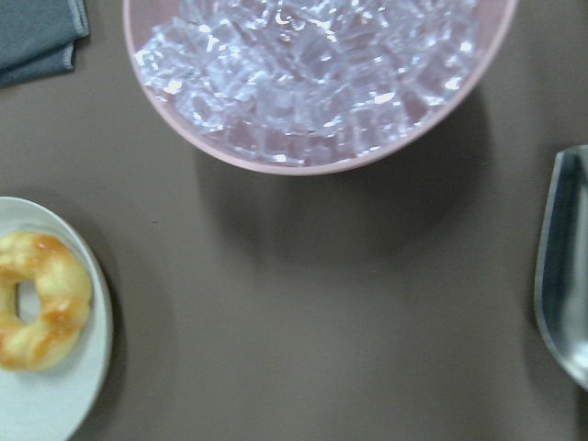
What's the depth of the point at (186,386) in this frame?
30.6 centimeters

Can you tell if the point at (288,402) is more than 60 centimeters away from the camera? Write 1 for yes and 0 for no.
0

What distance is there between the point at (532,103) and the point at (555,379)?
16.9 centimeters

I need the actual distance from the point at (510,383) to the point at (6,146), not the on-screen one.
42.4 centimeters

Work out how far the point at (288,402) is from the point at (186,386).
7.6 centimeters

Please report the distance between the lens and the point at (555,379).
25.1 centimeters

